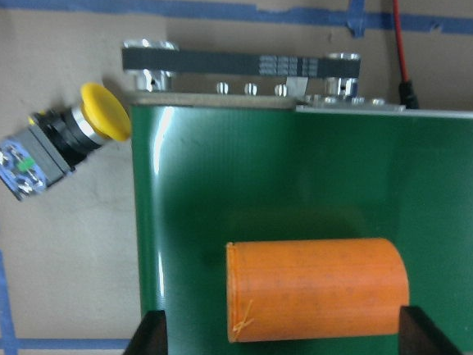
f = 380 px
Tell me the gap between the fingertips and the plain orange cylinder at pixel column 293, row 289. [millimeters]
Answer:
roughly 13 mm
